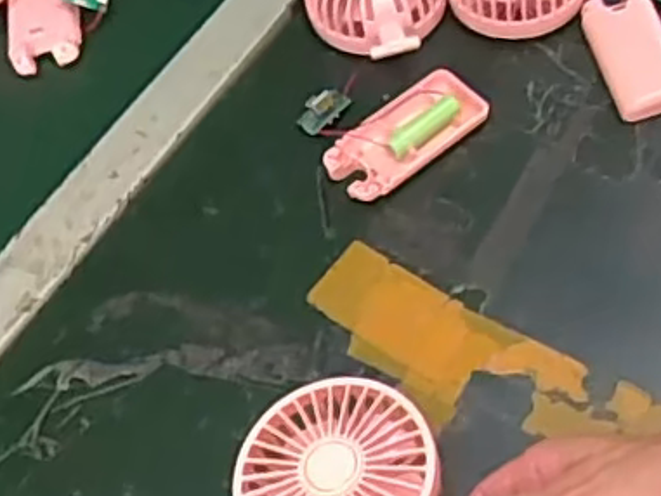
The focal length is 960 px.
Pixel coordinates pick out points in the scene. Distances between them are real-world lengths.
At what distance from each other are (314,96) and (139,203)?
118mm

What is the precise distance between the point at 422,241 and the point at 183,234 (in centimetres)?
13.5

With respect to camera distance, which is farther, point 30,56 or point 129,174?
point 30,56

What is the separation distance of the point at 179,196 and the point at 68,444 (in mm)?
150

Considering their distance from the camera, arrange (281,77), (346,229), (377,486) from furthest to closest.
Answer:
1. (281,77)
2. (346,229)
3. (377,486)

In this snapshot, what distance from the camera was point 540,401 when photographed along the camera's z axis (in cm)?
46.2

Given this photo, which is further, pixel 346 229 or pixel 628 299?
pixel 346 229

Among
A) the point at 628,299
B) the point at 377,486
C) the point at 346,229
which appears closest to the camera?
the point at 377,486

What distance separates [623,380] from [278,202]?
221mm

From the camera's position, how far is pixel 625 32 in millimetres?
562

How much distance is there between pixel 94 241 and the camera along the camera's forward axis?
0.562 m

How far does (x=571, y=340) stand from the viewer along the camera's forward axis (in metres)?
0.476

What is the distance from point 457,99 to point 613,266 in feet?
0.453

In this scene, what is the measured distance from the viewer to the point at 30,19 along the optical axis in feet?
2.102

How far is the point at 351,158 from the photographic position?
553 millimetres

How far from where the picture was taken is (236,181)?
575mm

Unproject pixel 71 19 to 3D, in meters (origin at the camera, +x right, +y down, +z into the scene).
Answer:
(-0.160, -0.144, 0.639)

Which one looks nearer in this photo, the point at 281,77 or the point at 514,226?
the point at 514,226

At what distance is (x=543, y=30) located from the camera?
1.907ft

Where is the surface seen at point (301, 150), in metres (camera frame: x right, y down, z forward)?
(-0.016, -0.058, 0.575)

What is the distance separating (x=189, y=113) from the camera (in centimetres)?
60.2

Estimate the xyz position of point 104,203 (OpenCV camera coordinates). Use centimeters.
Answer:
(-12.6, -2.5, 57.2)

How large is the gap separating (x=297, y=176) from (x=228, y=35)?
113mm
